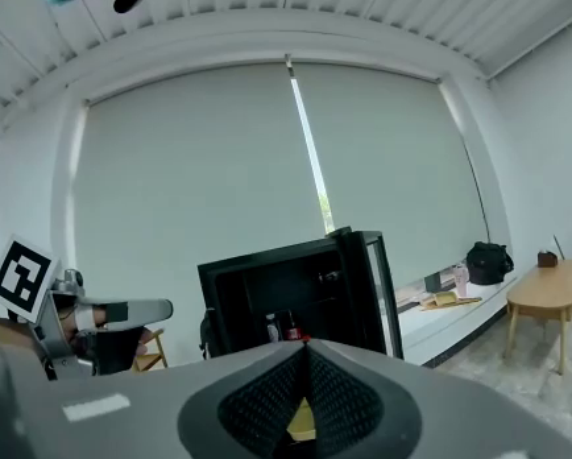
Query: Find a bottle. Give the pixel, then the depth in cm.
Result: (273, 329), 66 cm
